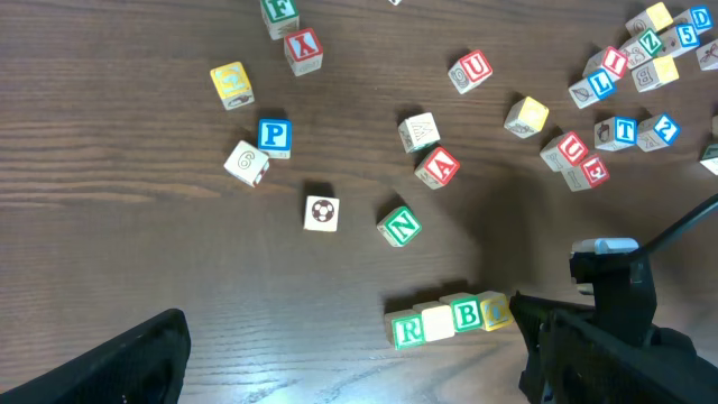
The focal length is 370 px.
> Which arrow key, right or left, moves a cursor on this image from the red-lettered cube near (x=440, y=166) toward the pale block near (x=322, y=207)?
Left.
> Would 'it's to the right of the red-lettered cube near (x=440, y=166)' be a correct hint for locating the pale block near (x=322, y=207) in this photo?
No.
